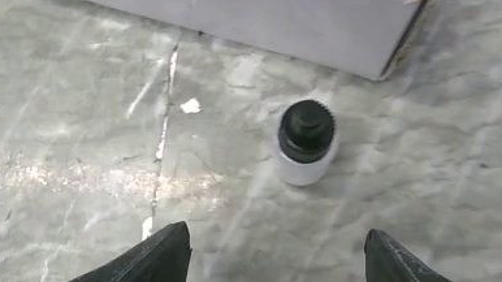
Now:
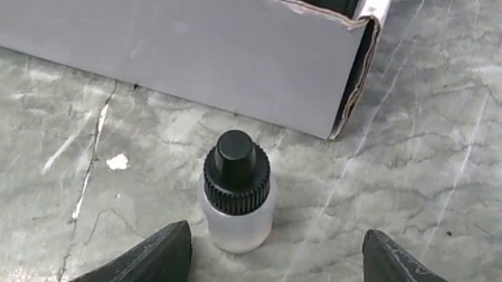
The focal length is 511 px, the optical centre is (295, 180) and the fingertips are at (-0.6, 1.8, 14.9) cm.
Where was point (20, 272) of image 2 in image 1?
[120, 204]
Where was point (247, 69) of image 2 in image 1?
[308, 25]
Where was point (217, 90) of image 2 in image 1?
[277, 40]
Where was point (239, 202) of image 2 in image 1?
[306, 154]
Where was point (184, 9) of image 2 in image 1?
out of view
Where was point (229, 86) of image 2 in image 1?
[289, 37]
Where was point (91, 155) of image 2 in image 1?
[167, 100]
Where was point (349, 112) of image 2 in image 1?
[397, 61]
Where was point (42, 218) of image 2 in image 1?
[131, 158]
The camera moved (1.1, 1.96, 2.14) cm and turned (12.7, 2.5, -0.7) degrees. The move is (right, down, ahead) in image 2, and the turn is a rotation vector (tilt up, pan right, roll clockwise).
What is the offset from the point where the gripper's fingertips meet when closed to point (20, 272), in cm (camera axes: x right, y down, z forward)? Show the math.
In image 1: (120, 204)
Lens distortion: small
With the camera's turn undone = (120, 204) rotated by (-12.7, -2.5, 0.7) degrees = (87, 320)
Parallax in x = 87 - 20 = 67 px
Pixels from centre = 87 - 295 = -208 px
Depth = (focal length × move right - pixels from centre × move ahead) / parallax = (511 × 1.1 - (-208) × 2.14) / 67 = (562.1 - (-445.12)) / 67 = 1007.22 / 67 = 15.0 cm
Right of the camera = (x - centre x) × depth / focal length = (20 - 295) × 15.0 / 511 = -8.1 cm
Down from the camera = (y - centre y) × depth / focal length = (272 - 180) × 15.0 / 511 = 2.7 cm
From the fingertips = (right, down, depth) - fingertips = (-8.1, 2.7, 15.0) - (-0.6, 1.8, 14.9) = (-7.5, 0.9, 0.1) cm
Between the fingers? no
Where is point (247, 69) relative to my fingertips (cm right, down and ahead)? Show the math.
In image 1: (308, 25)
Lens distortion: small
With the camera's turn undone = (308, 25) rotated by (-12.7, -2.5, 0.7) degrees = (287, 143)
Parallax in y = 143 - 69 = 74 px
Pixels from centre = 143 - 180 = -37 px
Depth = (focal length × move down - pixels from centre × move ahead) / parallax = (511 × 1.96 - (-37) × 2.14) / 74 = (1001.56 - (-79.18)) / 74 = 1080.74 / 74 = 14.6 cm
Right of the camera = (x - centre x) × depth / focal length = (247 - 295) × 14.6 / 511 = -1.4 cm
Down from the camera = (y - centre y) × depth / focal length = (69 - 180) × 14.6 / 511 = -3.2 cm
From the fingertips = (right, down, depth) - fingertips = (-1.4, -3.2, 14.6) - (-0.6, 1.8, 14.9) = (-0.8, -5.0, -0.3) cm
Between the fingers? no
